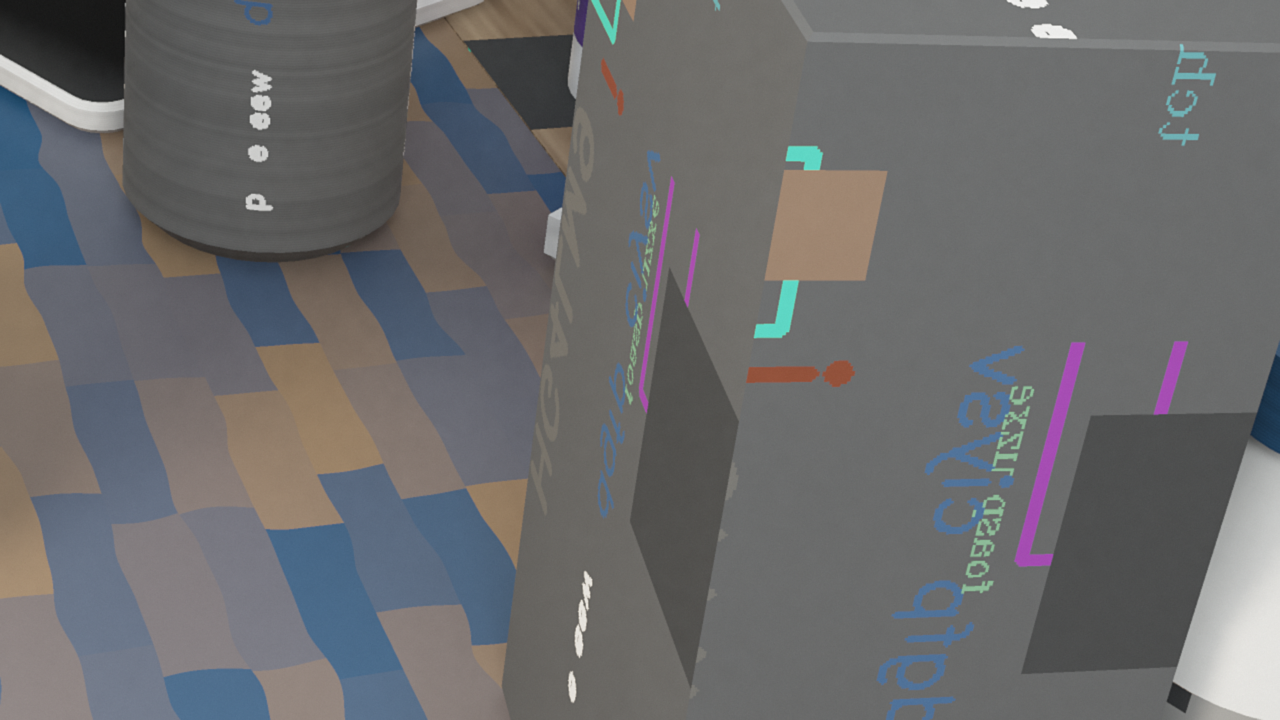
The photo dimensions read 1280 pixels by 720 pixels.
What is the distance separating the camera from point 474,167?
23.72 inches

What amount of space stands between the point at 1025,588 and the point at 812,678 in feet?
0.10

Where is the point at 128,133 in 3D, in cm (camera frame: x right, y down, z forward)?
(-11.5, -5.1, 54.7)

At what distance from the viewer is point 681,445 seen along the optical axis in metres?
0.32

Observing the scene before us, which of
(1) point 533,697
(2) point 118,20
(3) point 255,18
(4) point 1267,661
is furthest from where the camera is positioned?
(2) point 118,20

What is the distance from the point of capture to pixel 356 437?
497 mm

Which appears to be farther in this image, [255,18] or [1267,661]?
[255,18]

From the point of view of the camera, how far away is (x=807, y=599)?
31.1 cm

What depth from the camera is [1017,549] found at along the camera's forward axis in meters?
0.31

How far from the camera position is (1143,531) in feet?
1.04

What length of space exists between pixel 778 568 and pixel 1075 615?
0.144 feet

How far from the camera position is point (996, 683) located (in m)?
0.33

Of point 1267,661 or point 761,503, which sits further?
point 1267,661

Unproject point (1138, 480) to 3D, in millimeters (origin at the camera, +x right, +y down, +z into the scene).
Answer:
(64, 15, 312)

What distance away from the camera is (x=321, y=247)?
547mm

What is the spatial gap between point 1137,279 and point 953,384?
0.03 meters

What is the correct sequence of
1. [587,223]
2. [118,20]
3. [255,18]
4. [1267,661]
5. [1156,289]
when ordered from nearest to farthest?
[1156,289] → [1267,661] → [587,223] → [255,18] → [118,20]

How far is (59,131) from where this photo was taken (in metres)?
0.59

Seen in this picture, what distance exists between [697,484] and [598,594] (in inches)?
2.26

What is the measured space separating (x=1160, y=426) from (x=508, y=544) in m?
0.19

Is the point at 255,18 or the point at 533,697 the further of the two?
the point at 255,18

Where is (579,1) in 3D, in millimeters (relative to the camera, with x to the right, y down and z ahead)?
(-16, -93, 633)

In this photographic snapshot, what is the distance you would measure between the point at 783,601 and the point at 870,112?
69mm
